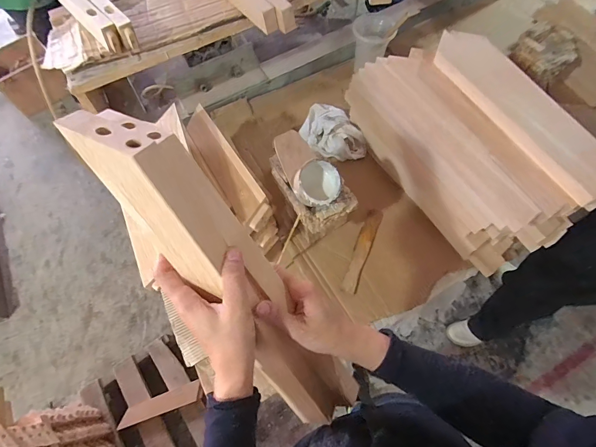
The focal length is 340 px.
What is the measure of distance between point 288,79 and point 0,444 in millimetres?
1071

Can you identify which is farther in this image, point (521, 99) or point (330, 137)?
point (330, 137)

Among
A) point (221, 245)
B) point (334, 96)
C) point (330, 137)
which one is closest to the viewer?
point (221, 245)

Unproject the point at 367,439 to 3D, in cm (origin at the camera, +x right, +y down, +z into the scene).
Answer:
(8.1, 25.2, 39.9)

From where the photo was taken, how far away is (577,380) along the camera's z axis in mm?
1275

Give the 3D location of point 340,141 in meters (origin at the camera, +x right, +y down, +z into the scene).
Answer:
(0.105, -0.202, 0.848)

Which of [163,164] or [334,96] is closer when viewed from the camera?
[163,164]

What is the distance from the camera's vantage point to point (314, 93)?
979mm

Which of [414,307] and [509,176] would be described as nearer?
[509,176]

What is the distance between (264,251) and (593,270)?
885 millimetres

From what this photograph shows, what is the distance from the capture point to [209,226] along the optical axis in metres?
0.319

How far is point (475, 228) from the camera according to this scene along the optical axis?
66.5 cm

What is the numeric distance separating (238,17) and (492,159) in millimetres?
607

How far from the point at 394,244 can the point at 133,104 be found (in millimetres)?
803

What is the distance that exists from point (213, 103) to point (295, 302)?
71.4 centimetres

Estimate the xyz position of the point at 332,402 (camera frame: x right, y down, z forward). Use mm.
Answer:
(45, 236, 449)

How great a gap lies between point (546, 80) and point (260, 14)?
0.717 meters

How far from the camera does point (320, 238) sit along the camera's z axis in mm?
786

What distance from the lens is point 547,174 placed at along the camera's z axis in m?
0.601

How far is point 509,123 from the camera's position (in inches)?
24.61

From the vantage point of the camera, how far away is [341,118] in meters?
0.878

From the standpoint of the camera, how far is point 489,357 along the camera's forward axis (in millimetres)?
1314

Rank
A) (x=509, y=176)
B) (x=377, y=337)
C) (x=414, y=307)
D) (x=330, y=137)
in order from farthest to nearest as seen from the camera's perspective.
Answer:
(x=330, y=137)
(x=414, y=307)
(x=509, y=176)
(x=377, y=337)
